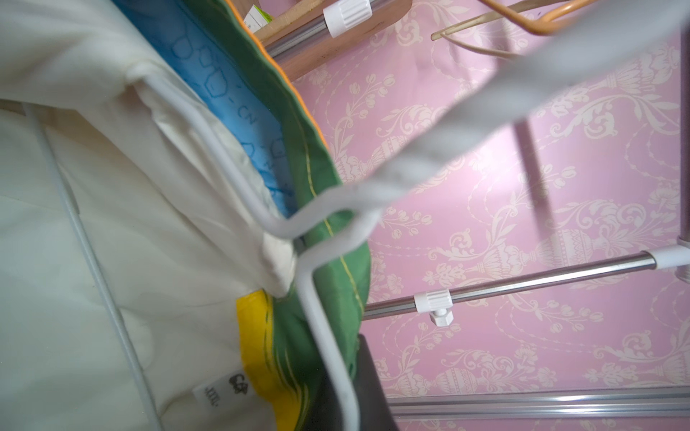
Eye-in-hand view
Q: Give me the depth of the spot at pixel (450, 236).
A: Depth: 55.0 cm.
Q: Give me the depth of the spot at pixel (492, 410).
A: Depth: 58.2 cm.
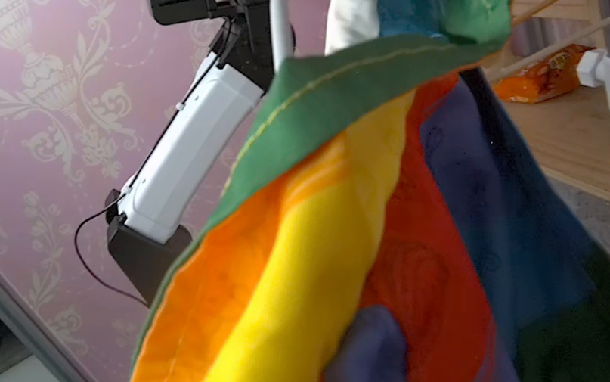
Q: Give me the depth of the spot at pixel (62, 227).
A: Depth: 82.4 cm.
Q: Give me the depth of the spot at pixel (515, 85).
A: Depth: 77.7 cm.
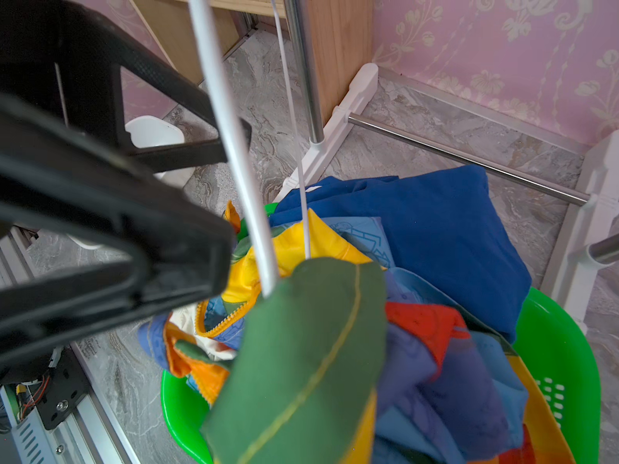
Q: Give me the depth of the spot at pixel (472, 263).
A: Depth: 21.3 cm.
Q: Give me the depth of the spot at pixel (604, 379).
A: Depth: 31.3 cm.
